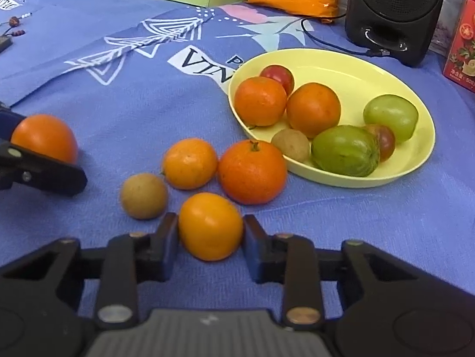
If the deep-orange mandarin at pixel (253, 171) is towed to the left on screen, is it being pulled toward the tan round fruit at pixel (143, 196)?
=> yes
If the camera were level and pointing due south, would the tan round fruit at pixel (143, 196) be toward the east or west?
=> east
